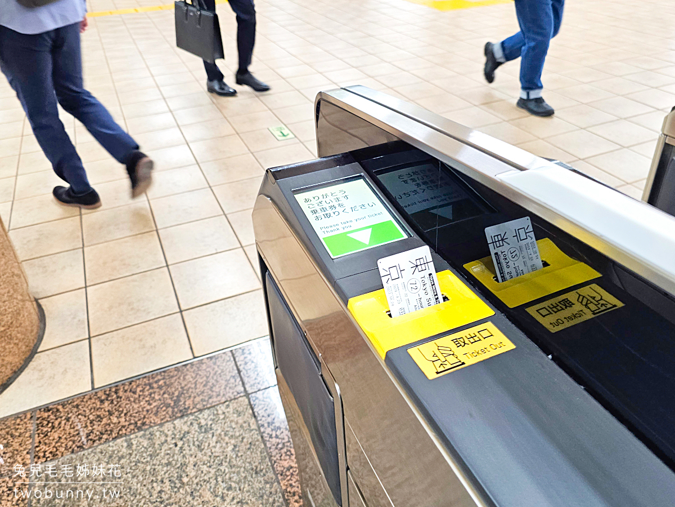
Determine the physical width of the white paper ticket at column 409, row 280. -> 58 mm
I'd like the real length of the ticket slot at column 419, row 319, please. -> 130 mm
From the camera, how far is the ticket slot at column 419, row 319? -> 719 mm
